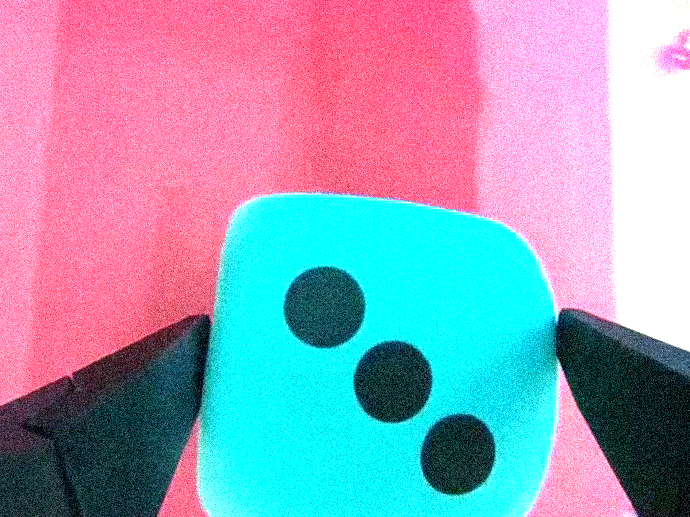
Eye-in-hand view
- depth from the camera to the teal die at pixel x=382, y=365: 3.8 in
